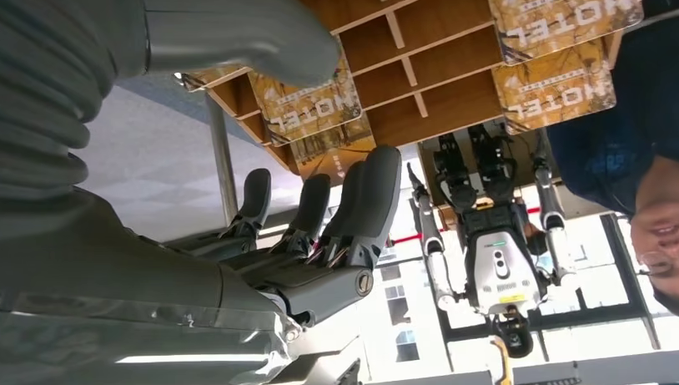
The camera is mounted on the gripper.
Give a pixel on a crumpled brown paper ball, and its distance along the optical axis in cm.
Not in the image
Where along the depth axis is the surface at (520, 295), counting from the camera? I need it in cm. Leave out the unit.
176.7
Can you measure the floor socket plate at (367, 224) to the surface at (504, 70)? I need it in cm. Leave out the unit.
Floor socket plate not visible
